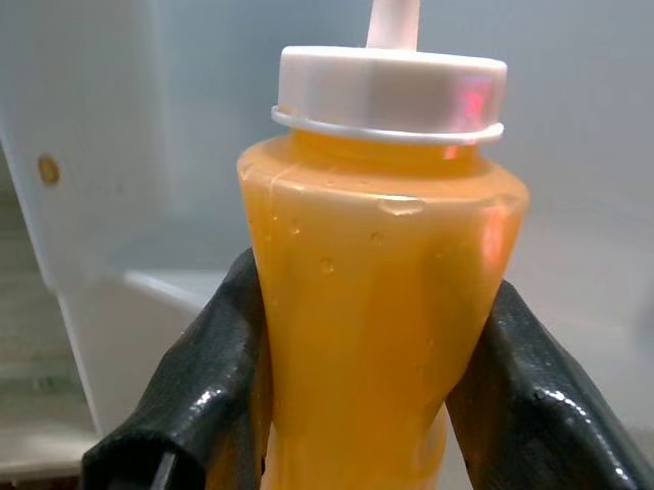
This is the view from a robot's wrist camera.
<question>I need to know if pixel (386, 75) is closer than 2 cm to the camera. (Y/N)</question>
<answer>N</answer>
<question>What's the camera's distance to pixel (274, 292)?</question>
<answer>6.4 cm</answer>
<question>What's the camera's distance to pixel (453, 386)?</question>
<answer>6.8 cm</answer>
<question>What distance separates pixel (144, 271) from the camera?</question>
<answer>22.0 cm</answer>
